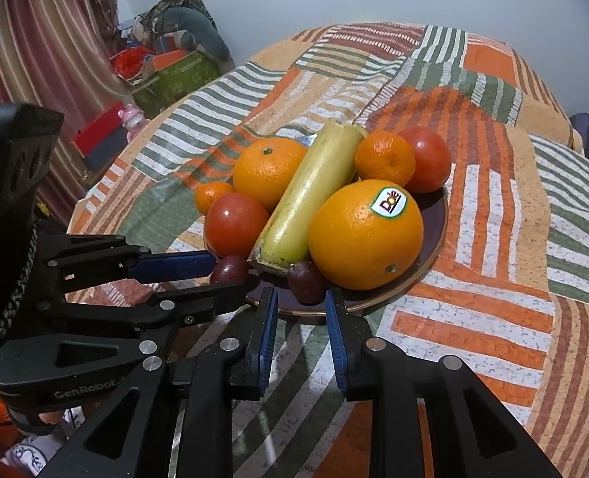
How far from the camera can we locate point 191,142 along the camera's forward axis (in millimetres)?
340

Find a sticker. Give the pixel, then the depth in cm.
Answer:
(389, 203), 10.6 cm

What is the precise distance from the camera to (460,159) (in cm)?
19.2

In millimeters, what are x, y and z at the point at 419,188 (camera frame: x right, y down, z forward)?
(87, -35, 161)

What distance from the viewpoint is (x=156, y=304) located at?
0.325 ft

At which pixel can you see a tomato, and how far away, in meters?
[428, 157], 0.146 meters

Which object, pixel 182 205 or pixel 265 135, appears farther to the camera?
pixel 265 135

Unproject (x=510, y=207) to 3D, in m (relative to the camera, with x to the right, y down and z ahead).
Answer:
(0.172, -0.024, 0.147)

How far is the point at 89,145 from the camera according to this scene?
2.304 feet

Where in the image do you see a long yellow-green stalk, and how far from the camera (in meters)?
(307,193), 0.146 meters

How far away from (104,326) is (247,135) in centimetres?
29.1

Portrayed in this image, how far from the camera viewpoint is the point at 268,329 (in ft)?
0.29

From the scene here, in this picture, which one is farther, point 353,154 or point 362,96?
point 362,96

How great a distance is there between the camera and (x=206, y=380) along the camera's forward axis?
0.202ft

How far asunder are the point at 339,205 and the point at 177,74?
4.973 feet

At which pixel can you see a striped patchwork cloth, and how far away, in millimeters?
[512,250], 140 millimeters

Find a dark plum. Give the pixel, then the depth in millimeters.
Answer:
[303,276], 134 millimeters

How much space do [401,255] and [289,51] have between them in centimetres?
49.2

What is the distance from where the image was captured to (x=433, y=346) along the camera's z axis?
0.12 m

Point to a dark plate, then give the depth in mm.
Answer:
[441,225], 149 mm

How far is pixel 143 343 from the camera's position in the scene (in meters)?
0.08

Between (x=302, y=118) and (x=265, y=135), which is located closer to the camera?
(x=302, y=118)

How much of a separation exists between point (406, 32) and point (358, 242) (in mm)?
572
